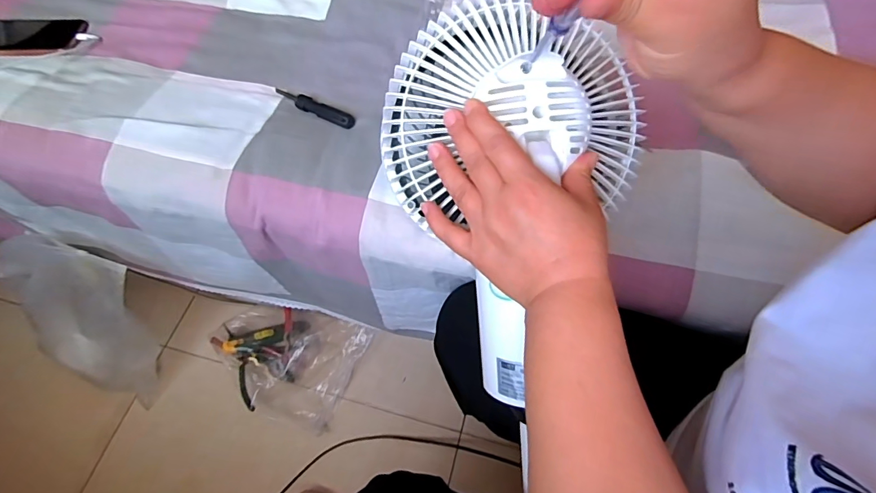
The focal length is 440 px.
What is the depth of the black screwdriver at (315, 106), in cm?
54.2
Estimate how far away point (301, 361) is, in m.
0.760
